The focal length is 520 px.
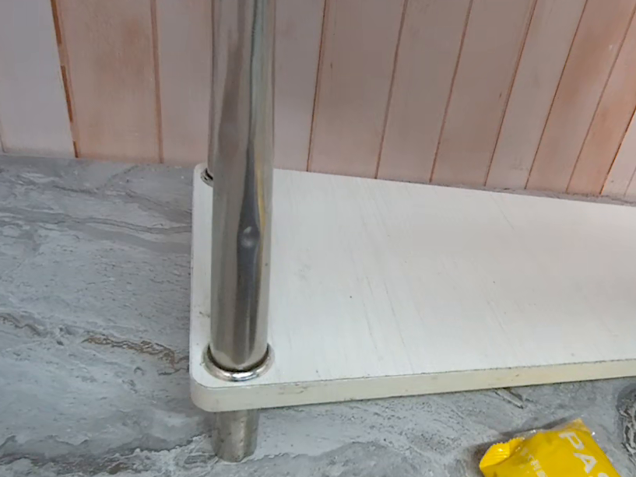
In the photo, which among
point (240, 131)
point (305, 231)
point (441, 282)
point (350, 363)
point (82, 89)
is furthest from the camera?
point (82, 89)

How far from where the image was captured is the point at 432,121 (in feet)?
1.979

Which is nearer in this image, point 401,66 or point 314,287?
point 314,287

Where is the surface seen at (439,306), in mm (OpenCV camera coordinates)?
(75, 39, 316)

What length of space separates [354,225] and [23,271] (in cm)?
20.8

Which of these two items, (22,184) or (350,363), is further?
(22,184)

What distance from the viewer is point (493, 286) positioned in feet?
1.114

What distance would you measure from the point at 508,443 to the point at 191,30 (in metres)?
0.419

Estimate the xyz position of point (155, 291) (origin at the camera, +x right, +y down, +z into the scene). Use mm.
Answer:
(-102, 36, 398)

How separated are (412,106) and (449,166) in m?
0.090

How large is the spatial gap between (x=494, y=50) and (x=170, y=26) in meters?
0.312

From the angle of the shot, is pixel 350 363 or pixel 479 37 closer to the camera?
pixel 350 363

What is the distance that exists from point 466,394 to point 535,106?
404 millimetres

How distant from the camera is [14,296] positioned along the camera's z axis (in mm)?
381

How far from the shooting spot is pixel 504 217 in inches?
16.41

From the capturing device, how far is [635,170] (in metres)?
0.697

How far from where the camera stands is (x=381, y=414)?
1.074 feet

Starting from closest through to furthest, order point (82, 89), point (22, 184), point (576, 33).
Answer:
point (22, 184)
point (82, 89)
point (576, 33)

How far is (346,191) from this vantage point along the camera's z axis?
0.410m

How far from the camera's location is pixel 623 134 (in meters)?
0.660

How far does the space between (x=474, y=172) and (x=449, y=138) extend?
2.32 inches

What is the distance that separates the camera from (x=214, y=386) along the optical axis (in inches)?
9.98

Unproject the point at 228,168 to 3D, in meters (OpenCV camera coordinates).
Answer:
(-0.029, -0.022, 0.209)
